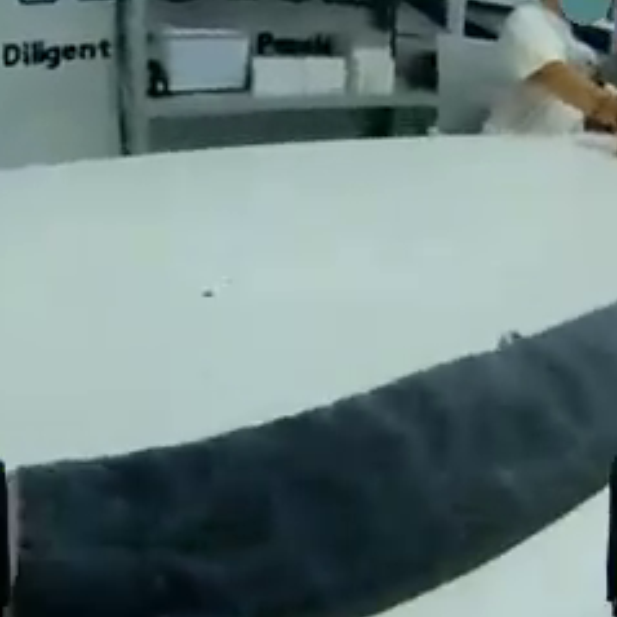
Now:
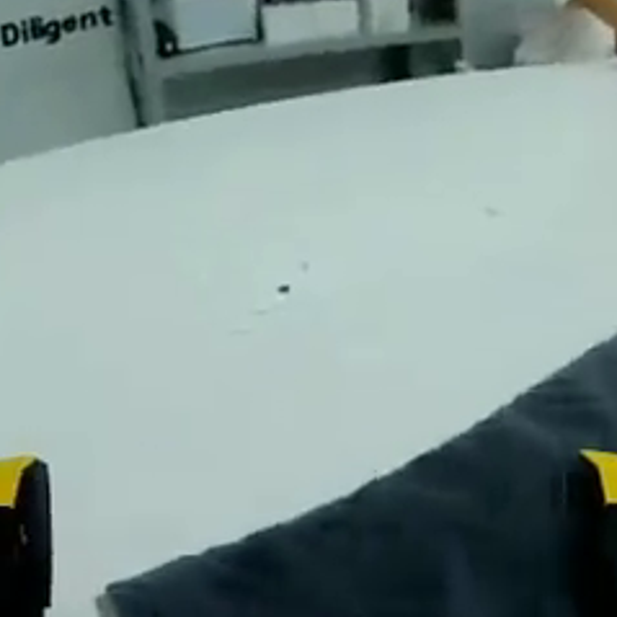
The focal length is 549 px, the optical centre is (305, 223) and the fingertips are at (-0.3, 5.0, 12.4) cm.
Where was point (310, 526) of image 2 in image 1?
[184, 453]
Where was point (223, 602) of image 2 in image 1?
[101, 493]
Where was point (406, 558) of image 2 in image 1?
[248, 488]
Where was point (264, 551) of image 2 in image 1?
[142, 465]
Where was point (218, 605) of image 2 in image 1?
[97, 493]
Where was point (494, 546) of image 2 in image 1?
[326, 489]
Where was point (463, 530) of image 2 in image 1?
[300, 473]
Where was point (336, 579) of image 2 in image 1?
[191, 493]
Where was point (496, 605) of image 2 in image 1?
[315, 532]
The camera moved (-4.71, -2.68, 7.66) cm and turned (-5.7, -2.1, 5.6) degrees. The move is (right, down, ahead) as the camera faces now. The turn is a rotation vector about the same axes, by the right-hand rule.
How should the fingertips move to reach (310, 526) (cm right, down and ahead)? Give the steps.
Match in image 1: (184, 453)
Lens distortion: too large to triangulate
Depth ≈ 20.8 cm
Right of the camera ≈ 0.2 cm
Down from the camera ≈ 12.9 cm
Offset = (right, down, depth) - fingertips = (0.2, 12.9, 20.8) - (-0.3, 5.0, 12.4) = (0.5, 7.9, 8.4) cm
Would closing now pinch that exact spot? no
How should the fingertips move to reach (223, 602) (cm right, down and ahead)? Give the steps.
Match in image 1: (101, 493)
Lens distortion: too large to triangulate
Depth ≈ 17.2 cm
Right of the camera ≈ -3.1 cm
Down from the camera ≈ 14.6 cm
Offset = (right, down, depth) - fingertips = (-3.1, 14.6, 17.2) - (-0.3, 5.0, 12.4) = (-2.8, 9.6, 4.8) cm
Would closing now pinch that exact spot? no
